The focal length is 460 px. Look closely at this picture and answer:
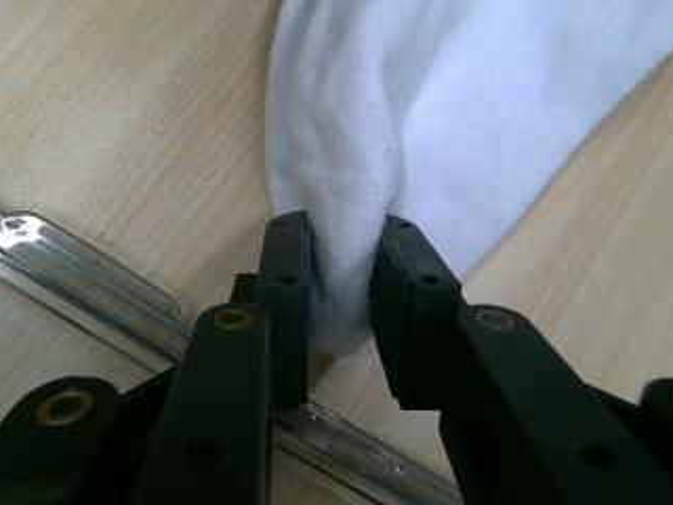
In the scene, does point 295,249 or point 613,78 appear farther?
point 613,78

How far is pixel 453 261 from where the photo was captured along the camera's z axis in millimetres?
107

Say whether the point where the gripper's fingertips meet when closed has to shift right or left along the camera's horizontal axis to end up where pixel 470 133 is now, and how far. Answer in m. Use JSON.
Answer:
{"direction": "right", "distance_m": 0.029}

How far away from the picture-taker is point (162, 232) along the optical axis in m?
0.105

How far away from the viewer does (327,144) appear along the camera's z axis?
0.093 m

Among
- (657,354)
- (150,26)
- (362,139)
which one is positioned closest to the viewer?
(362,139)

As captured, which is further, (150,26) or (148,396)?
(150,26)

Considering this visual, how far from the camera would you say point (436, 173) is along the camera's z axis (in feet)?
0.350

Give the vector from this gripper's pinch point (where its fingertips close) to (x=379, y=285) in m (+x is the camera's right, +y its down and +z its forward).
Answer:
(0.006, 0.004, -0.022)

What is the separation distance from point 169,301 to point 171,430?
2.23 inches

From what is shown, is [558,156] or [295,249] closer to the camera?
[295,249]

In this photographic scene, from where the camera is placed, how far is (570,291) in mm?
128

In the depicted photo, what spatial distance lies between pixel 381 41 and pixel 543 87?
0.050m

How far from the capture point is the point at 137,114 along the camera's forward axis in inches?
4.21

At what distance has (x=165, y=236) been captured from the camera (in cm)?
10.5

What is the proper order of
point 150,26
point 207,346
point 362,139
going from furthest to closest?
1. point 150,26
2. point 362,139
3. point 207,346

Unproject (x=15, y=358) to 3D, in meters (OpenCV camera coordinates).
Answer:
(-0.070, 0.023, 0.095)

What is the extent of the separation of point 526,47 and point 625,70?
30mm

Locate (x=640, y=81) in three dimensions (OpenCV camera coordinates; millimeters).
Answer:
(82, -47, 129)

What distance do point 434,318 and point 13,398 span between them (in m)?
0.090

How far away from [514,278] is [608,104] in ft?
0.170

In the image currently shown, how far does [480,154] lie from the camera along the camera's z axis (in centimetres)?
10.9

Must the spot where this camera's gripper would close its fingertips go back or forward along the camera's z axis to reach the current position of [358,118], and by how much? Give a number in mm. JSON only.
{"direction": "back", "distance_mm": 22}

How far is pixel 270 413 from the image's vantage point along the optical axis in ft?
0.204

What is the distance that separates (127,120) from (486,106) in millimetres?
86

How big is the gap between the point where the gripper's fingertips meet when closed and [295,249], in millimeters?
30

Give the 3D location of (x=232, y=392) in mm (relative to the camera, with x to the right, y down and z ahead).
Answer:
(-13, 18, 56)
